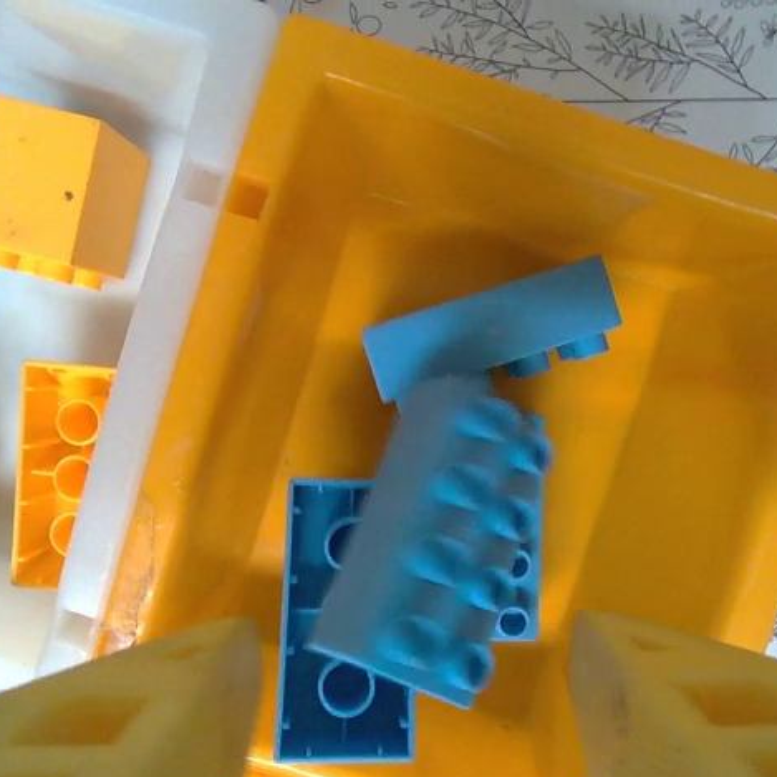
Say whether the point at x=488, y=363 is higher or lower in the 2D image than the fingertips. Higher
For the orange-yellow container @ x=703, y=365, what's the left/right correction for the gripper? Right by 7.8 centimetres
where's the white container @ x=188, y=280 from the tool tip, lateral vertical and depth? Left by 4.2 centimetres, up by 4.0 centimetres, forward by 4.9 centimetres
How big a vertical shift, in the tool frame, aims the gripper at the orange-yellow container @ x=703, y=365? Up by 0.7 centimetres
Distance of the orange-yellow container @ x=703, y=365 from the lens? Approx. 17.1 centimetres
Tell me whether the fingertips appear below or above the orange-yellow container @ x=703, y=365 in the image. Below
